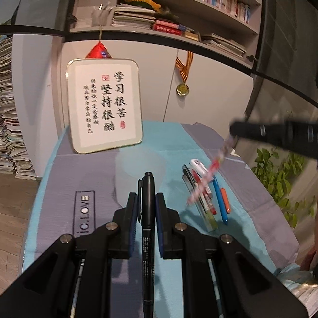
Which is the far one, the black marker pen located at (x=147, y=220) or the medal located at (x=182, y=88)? The medal is the farther one.
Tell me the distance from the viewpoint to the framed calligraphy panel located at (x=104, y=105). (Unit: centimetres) Roughly 33.5cm from the viewpoint.
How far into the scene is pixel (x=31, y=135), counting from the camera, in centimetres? I'd say 55.3cm.
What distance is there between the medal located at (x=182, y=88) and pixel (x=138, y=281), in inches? About 28.5in.
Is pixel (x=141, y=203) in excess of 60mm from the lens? Yes
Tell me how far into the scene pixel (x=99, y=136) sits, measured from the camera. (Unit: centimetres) Approximately 34.6cm.
